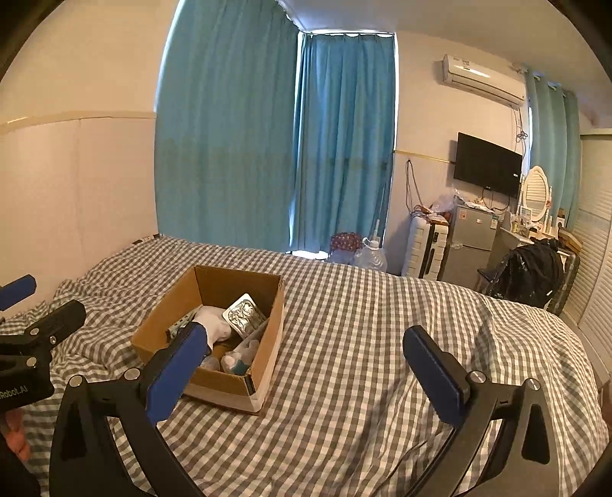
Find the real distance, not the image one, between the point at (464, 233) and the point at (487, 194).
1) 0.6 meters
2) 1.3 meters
1
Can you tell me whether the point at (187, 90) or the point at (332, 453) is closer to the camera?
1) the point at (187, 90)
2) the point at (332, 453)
2
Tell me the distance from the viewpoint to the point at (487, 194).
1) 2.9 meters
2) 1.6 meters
2
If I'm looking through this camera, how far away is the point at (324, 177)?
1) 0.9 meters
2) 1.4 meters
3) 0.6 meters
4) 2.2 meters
4
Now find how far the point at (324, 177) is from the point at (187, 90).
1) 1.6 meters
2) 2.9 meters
1
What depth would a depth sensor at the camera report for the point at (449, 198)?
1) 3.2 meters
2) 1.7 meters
2
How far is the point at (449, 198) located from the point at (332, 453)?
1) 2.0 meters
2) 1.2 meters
1
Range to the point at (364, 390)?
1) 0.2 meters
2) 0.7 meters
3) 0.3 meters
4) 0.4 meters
3
